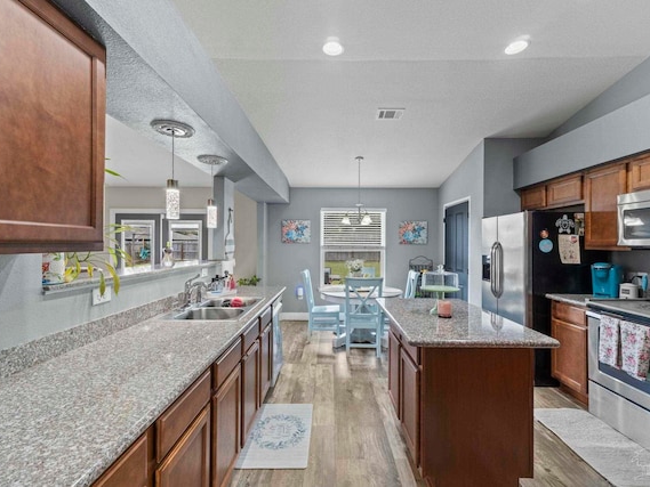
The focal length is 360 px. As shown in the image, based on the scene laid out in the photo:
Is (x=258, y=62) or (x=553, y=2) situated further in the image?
(x=258, y=62)

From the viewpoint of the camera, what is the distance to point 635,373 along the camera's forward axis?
234cm

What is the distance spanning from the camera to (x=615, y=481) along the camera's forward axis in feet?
6.79

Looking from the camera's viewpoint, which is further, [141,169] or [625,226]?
[141,169]

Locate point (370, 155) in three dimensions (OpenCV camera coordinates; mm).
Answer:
(621, -1192, 4863)

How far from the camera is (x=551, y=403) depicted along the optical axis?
122 inches

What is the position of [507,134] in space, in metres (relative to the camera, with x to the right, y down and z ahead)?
(2.13, -1.28, 4.15)

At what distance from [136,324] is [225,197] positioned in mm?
1850

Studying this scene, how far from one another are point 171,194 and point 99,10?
103 cm

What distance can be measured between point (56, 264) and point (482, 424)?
2207 mm

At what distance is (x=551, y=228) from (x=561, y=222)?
0.34ft

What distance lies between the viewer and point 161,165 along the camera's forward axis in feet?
18.0

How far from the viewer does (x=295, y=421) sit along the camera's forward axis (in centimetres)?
277

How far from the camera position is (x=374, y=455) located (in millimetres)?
2328

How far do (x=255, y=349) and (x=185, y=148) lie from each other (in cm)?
150

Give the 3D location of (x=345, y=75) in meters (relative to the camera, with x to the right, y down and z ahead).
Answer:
(0.18, -1.45, 3.10)

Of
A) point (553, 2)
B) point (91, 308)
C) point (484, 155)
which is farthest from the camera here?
point (484, 155)

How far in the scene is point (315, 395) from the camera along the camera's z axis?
10.7 feet

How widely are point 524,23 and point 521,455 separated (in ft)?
8.72

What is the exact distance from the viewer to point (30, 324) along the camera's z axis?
1382mm

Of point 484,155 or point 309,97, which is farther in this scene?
point 484,155

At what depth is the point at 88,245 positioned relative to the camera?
1125 mm

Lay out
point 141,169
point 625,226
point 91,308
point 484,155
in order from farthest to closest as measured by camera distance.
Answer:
1. point 141,169
2. point 484,155
3. point 625,226
4. point 91,308
